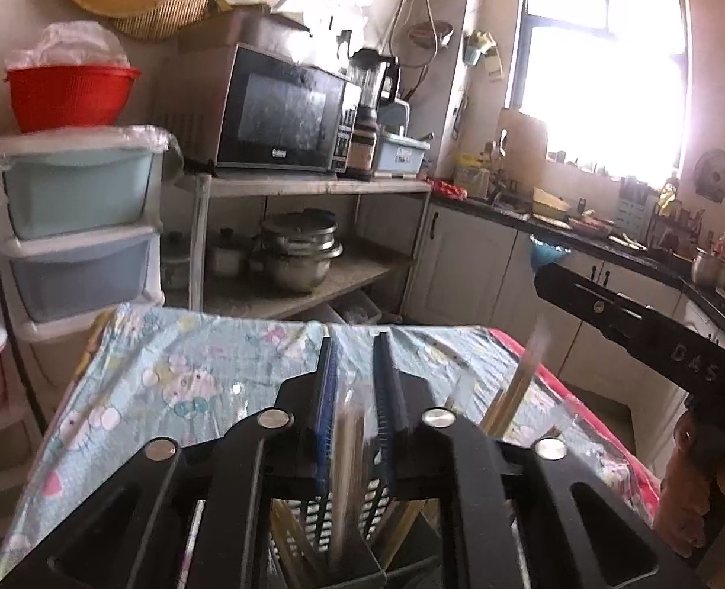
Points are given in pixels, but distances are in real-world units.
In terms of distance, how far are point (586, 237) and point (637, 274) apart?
0.929 feet

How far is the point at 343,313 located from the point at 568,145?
159.5 centimetres

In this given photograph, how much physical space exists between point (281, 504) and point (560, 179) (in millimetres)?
2051

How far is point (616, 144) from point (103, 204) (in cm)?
227.6

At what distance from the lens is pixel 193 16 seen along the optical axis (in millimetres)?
695

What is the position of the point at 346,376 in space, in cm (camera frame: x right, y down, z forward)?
(-2.3, 12.1, 53.0)

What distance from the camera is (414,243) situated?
1663 millimetres

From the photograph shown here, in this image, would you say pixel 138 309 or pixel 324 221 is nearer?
pixel 138 309

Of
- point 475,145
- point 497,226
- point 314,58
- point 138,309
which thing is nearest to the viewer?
point 138,309

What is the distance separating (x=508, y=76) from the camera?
171.0cm

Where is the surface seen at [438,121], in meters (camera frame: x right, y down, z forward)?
(0.402, -0.891, 1.723)

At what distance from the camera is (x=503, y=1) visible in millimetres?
1542

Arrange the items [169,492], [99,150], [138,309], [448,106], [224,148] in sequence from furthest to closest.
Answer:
[448,106]
[224,148]
[138,309]
[99,150]
[169,492]

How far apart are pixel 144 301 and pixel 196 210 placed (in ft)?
0.733

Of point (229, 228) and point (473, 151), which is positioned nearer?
point (229, 228)

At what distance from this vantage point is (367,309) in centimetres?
141.4

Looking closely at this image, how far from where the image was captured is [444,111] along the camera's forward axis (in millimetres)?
1695

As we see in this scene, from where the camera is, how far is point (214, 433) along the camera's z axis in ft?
1.225

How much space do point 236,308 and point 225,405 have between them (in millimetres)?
538

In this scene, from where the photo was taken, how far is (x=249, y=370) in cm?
49.6

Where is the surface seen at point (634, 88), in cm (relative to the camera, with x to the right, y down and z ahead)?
(159.6, -113.1, 140.9)

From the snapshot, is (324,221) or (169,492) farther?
(324,221)

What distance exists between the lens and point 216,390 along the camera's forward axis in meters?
0.440
